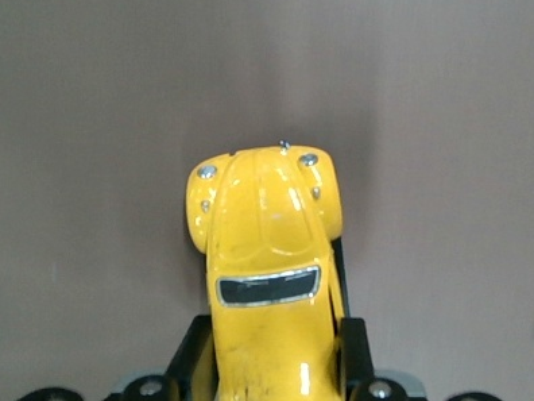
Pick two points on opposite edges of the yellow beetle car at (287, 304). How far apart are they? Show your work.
True size ≈ 3.7 cm
Opposite edges: (212, 317), (342, 296)
Size in pixels = sqrt((342 - 212)^2 + (317 - 296)^2) = 132 px
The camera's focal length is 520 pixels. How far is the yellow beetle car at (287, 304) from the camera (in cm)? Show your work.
Depth = focal length * true size / size in pixels = 520 * 3.7 / 132 = 14.6 cm
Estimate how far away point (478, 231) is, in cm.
18.1
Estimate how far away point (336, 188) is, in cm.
15.7
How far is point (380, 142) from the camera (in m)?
0.18
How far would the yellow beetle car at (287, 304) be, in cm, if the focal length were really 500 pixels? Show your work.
Depth = focal length * true size / size in pixels = 500 * 3.7 / 132 = 14.0 cm
